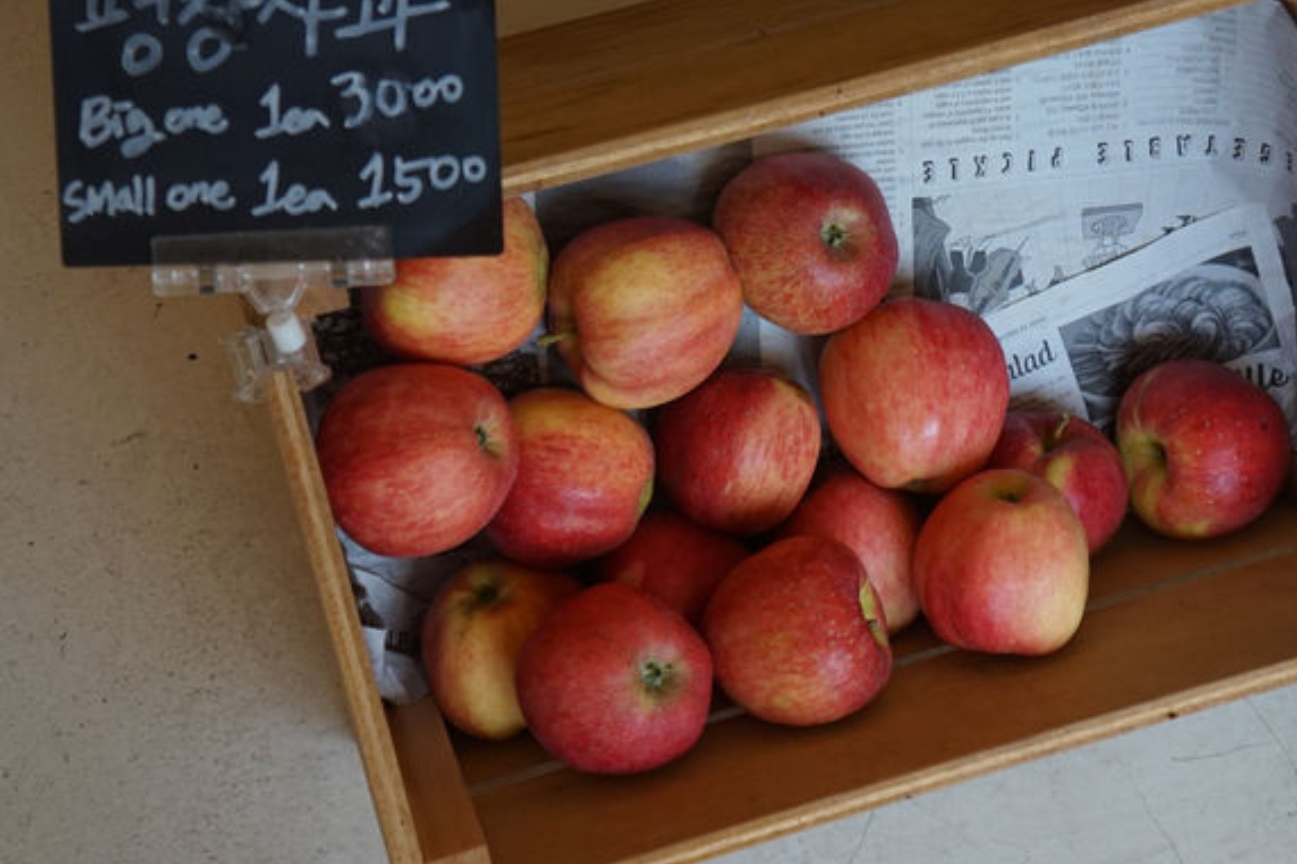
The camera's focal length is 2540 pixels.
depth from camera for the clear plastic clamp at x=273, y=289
It's 91 cm away.
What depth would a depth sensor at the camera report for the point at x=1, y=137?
Looks like 123 cm.
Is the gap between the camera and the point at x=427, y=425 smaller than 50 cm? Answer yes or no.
no
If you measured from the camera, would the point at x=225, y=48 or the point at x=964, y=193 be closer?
The point at x=225, y=48 is closer to the camera.
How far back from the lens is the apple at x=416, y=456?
99 cm from the camera.
